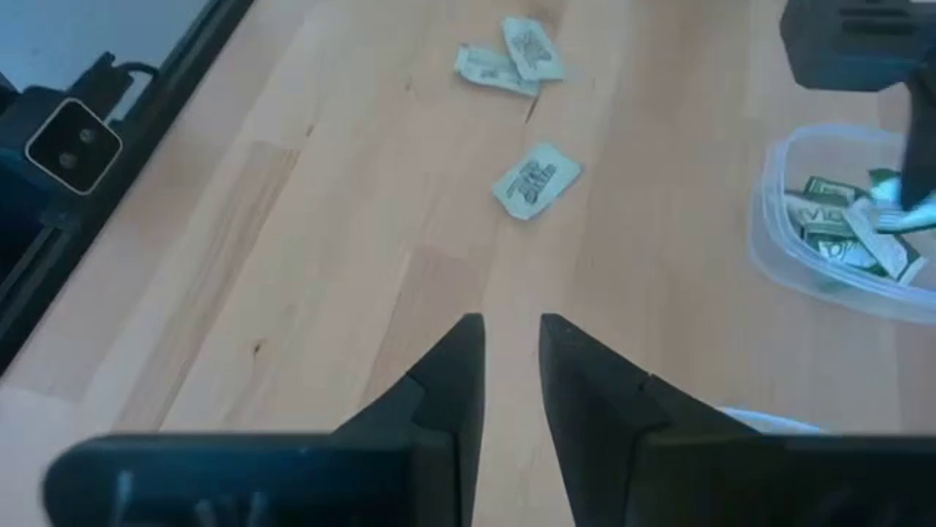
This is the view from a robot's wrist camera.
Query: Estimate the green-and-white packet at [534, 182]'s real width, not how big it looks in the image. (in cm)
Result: roughly 3.3 centimeters
